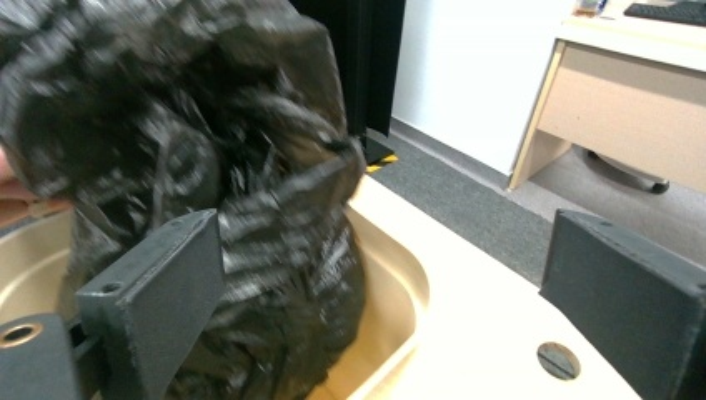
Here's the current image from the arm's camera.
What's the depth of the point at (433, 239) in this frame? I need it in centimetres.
~60.0 centimetres
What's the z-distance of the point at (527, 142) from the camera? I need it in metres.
~1.553 metres
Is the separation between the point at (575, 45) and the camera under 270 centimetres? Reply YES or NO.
YES
